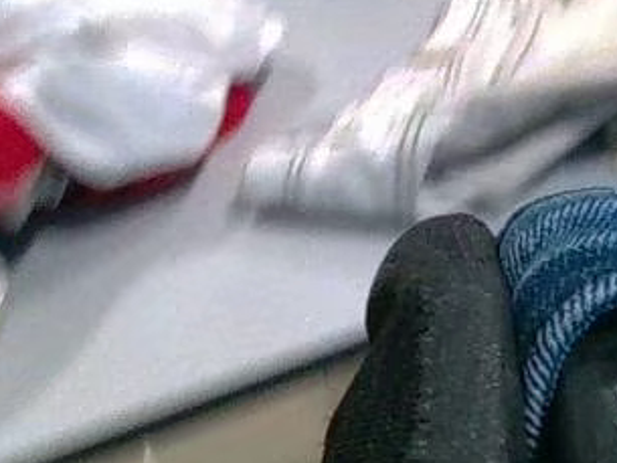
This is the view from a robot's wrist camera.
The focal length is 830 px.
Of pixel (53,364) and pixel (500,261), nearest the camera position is pixel (500,261).
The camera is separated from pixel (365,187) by 38 centimetres.
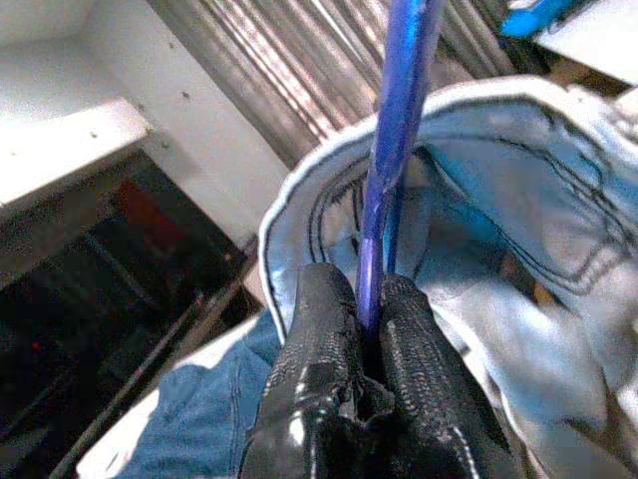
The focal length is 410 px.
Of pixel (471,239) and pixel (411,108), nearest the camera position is pixel (411,108).
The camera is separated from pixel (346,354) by 6 centimetres.
